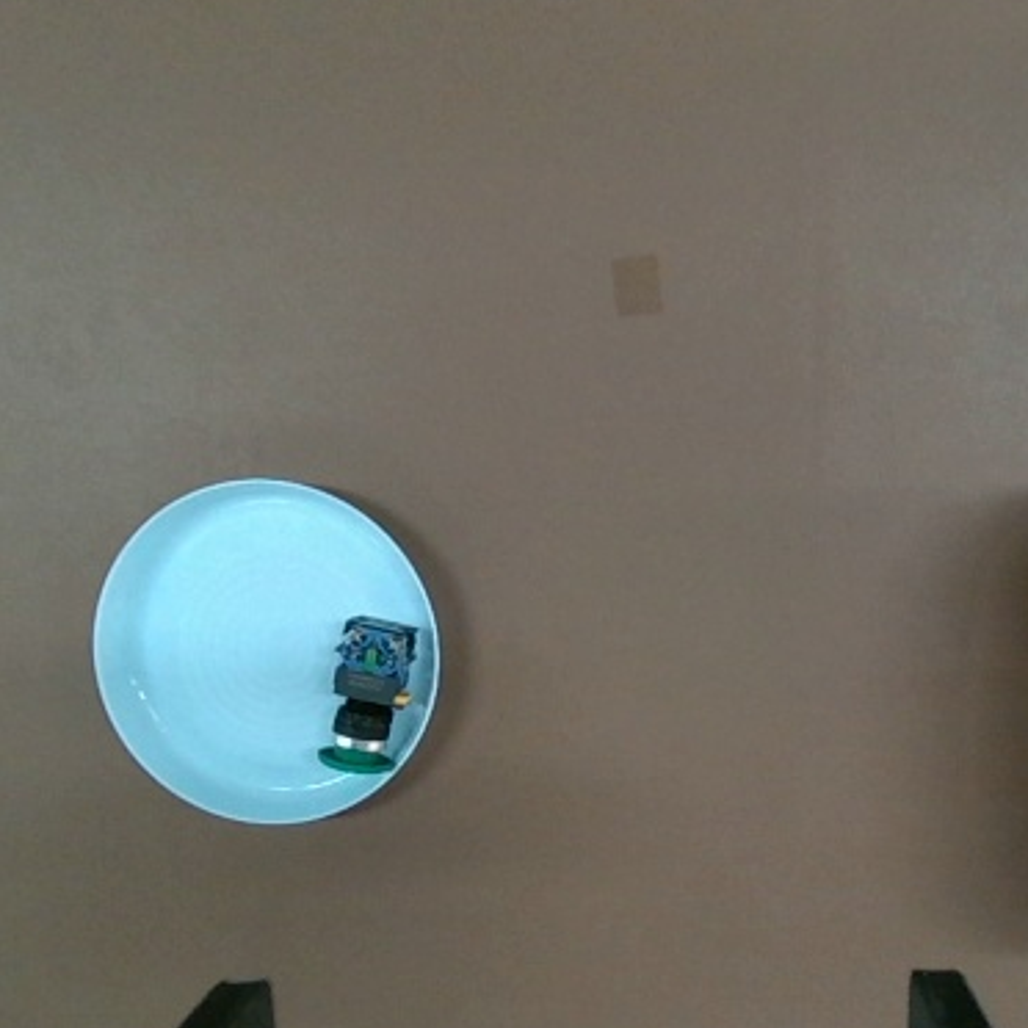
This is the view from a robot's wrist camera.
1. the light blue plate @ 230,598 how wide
7.2 inches.
